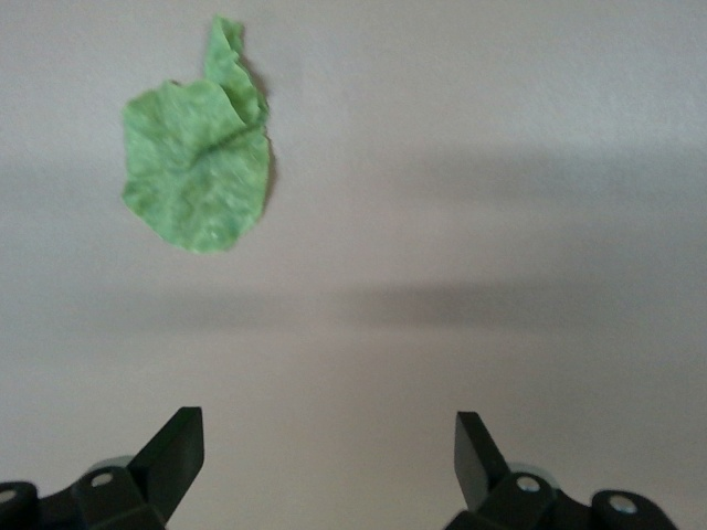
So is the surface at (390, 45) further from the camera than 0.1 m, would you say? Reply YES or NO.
YES.
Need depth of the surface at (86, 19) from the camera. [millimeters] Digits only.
271
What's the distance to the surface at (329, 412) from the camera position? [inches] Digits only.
13.5
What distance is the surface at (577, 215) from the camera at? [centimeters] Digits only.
29.3
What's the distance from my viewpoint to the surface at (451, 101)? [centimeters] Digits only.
27.6
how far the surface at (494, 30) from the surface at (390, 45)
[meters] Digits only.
0.065
